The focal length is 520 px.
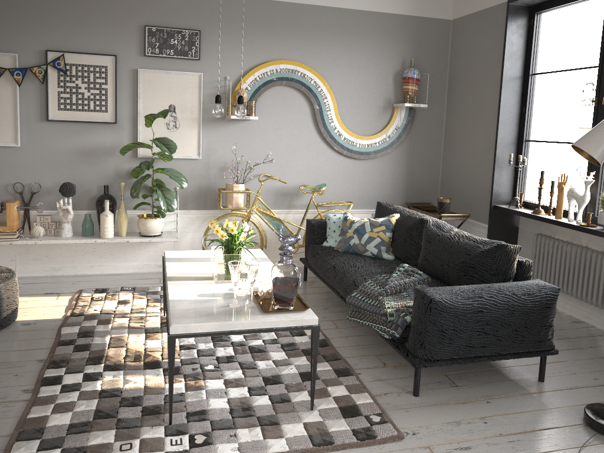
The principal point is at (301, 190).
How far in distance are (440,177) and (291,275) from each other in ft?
11.6

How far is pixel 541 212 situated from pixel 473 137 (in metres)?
1.11

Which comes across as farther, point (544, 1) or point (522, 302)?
point (544, 1)

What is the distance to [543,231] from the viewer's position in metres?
4.60

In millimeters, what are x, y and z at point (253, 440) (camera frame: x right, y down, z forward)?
(-217, 1130, 2357)

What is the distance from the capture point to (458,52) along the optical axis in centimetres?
541

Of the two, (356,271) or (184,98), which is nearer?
(356,271)

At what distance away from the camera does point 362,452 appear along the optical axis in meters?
2.33

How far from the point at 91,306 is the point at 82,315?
0.19m

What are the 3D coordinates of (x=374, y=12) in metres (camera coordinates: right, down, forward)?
(0.73, -1.81, 5.28)

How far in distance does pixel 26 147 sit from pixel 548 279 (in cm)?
463

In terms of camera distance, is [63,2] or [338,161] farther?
[338,161]

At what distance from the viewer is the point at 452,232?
3.67 m

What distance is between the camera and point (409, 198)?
5652 mm

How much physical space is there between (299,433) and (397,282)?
1173mm

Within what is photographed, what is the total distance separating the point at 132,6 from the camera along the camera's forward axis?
4656 mm

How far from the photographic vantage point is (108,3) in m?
4.60

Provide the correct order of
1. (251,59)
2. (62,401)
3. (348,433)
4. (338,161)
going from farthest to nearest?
(338,161), (251,59), (62,401), (348,433)

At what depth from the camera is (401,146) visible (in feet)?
18.2

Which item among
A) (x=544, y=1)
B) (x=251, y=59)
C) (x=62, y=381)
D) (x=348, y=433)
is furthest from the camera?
(x=251, y=59)

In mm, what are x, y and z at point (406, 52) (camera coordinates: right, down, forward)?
(1089, -1442, 5426)

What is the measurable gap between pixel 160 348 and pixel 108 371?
39 centimetres

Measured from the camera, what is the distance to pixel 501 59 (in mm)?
4737
